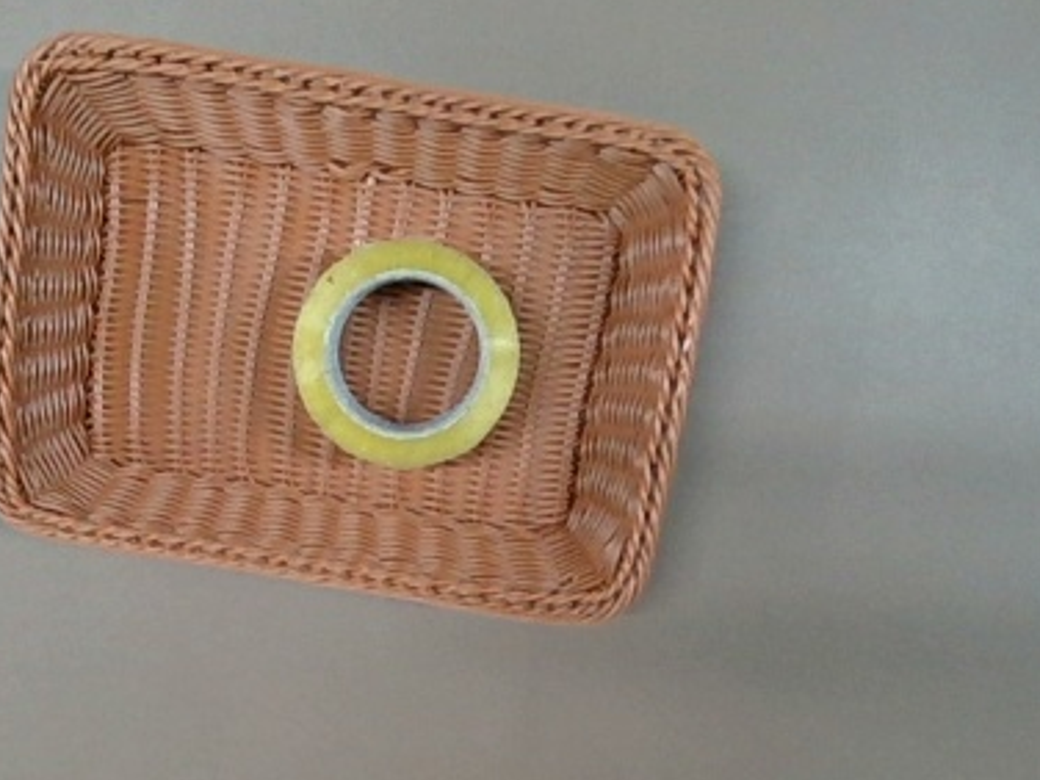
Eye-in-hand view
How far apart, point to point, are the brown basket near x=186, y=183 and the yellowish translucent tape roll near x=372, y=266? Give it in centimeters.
Around 12.3 centimeters
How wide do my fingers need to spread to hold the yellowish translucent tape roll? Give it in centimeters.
Around 11.1 centimeters
